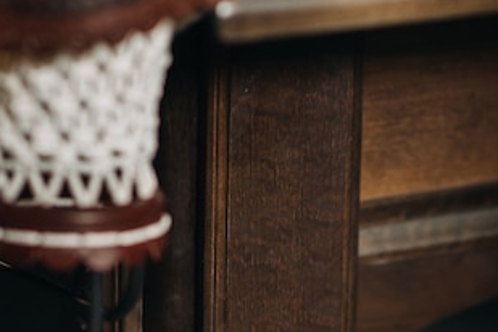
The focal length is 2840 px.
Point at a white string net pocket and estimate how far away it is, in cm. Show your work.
Location: (66, 150)
Edge pixels: (21, 250), (163, 21)
Apparent size = sqrt((163 - 21)^2 + (250 - 21)^2) = 269 px
Actual size ≈ 12.7 cm
Distance from the camera = focal length * actual size / apparent size = 2840 * 12.7 / 269 = 134.1 cm
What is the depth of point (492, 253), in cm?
162.5
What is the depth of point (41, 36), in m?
1.283
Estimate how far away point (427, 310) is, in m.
1.610
